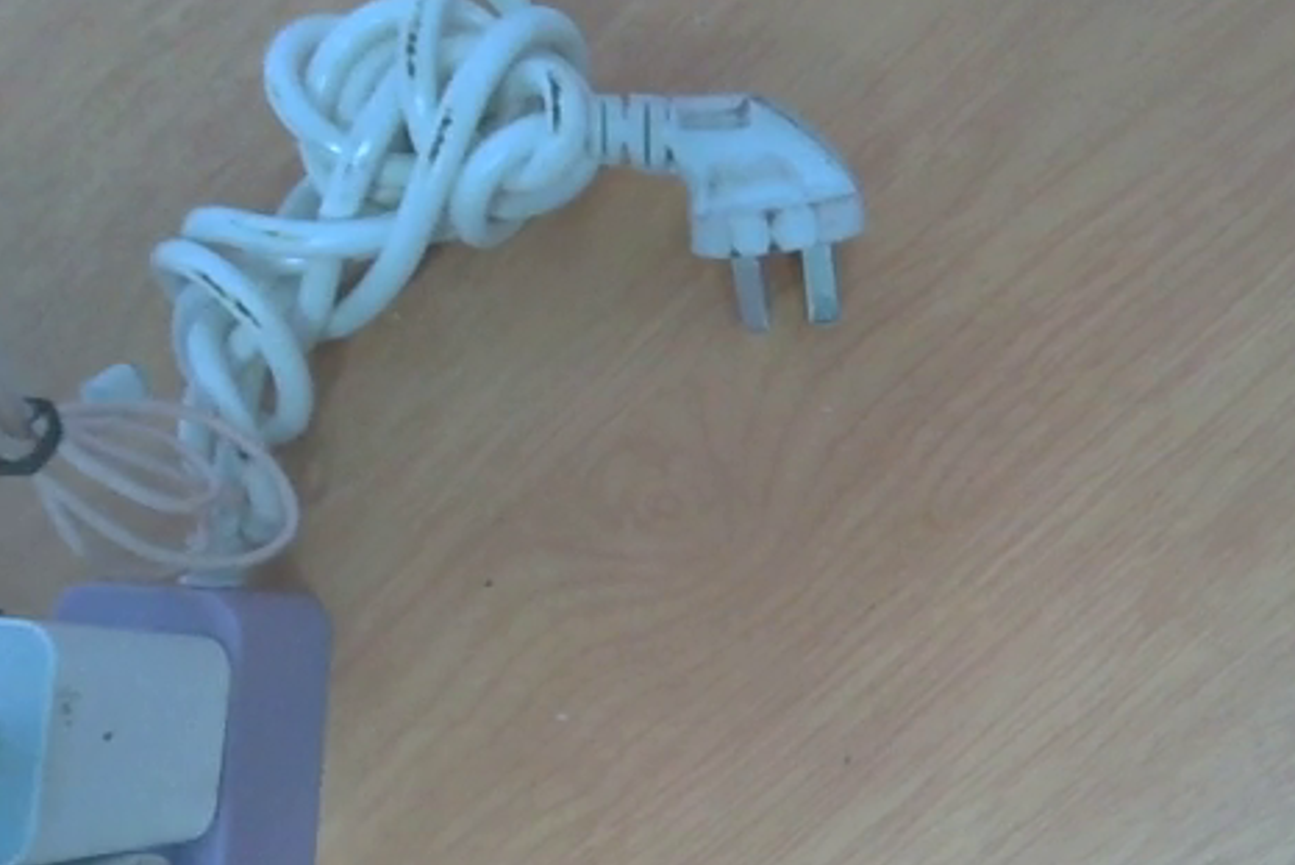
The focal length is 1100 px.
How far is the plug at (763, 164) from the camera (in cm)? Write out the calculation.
Physical size ≈ 2.9 cm
Edges: (691, 230), (807, 126)
Size in the image = √((807 − 691)² + (230 − 126)²) = 156 px
Depth = focal length × physical size ÷ size in the image = 1100 × 2.9 ÷ 156 = 20.4 cm
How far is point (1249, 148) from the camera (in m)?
0.215
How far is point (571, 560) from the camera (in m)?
0.240
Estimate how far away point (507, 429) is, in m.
0.245
